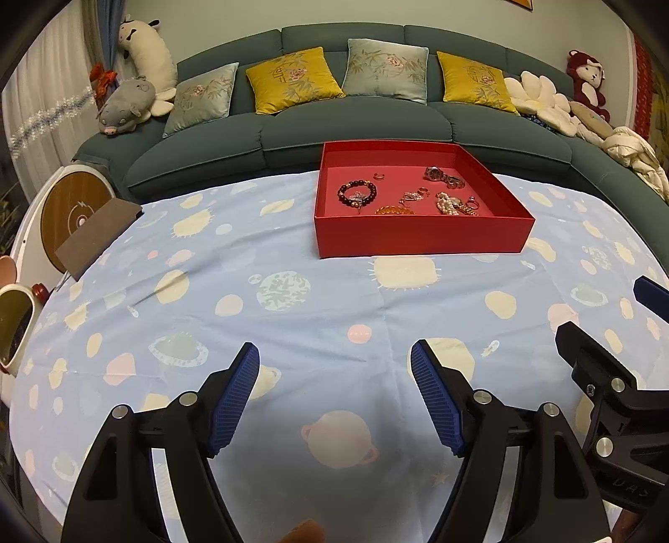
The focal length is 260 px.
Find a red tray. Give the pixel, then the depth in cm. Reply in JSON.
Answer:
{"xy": [418, 240], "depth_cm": 24.3}

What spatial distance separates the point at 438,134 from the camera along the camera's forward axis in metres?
0.778

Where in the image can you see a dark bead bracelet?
(357,194)

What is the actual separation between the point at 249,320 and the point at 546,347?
27.1 centimetres

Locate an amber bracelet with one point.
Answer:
(393, 211)

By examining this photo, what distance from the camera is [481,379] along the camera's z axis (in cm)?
16.4

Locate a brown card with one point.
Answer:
(98, 235)

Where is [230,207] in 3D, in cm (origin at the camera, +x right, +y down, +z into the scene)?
(-15.9, -11.1, 35.8)

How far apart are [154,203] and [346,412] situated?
532 millimetres

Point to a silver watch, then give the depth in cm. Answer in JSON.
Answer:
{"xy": [438, 175], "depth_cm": 36.7}

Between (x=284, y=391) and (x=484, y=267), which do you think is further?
(x=484, y=267)

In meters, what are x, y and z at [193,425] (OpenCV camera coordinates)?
(-0.043, 0.043, 0.060)

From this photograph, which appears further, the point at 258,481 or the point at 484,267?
the point at 484,267

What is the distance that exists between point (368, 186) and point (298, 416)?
1.035ft

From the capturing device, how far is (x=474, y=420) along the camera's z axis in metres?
0.063

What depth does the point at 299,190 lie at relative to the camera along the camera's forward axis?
1.222ft

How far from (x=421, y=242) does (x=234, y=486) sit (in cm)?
26.3

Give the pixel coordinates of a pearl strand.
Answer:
[445, 205]

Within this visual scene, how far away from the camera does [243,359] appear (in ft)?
0.319

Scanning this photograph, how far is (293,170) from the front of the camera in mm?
911

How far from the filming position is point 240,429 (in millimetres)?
152

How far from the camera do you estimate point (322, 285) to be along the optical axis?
24.0 centimetres

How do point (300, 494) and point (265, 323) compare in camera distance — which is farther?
point (265, 323)
